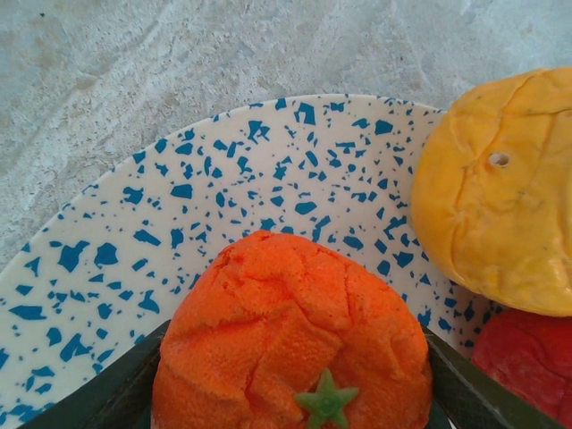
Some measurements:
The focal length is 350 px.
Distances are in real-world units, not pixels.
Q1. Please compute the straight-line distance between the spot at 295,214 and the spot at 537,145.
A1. Approx. 69 millimetres.

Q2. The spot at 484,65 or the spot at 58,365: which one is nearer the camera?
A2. The spot at 58,365.

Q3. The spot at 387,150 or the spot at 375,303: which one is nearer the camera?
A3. The spot at 375,303.

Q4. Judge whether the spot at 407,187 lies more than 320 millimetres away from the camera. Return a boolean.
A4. False

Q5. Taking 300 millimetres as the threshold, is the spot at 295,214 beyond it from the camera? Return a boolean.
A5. False

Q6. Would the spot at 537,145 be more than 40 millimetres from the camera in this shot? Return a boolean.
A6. True

